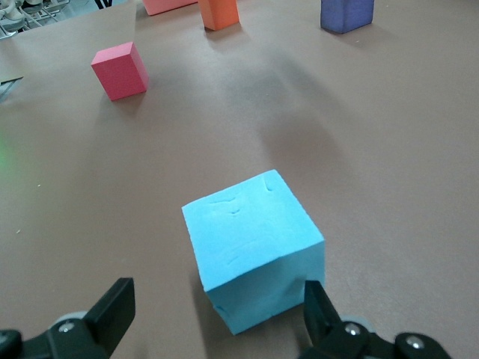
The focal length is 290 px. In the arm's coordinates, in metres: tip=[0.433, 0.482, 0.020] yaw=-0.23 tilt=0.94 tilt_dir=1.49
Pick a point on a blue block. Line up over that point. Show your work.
Blue block: pixel (341, 15)
Spot straight below the gripper: (222, 286)
Offset right in the image ≈ 0.171 m
Offset up in the image ≈ 0.403 m
Image right, in the arm's axes = (cos(yaw), sin(yaw)) = (cos(-0.23), sin(-0.23)) = (0.974, -0.228)
Image up, in the arm's axes = (-sin(yaw), cos(yaw)) = (0.228, 0.974)
Move = offset right × image right + offset up × image up = 0.171 × (0.974, -0.228) + 0.403 × (0.228, 0.974) = (0.258, 0.354) m
New position = tip + move = (0.433, 0.482) + (0.258, 0.354) = (0.691, 0.836) m
Length of the move = √(0.258² + 0.354²) = 0.438 m
Lined up already (within 0.02 m)? 0.438 ≥ 0.02, so no
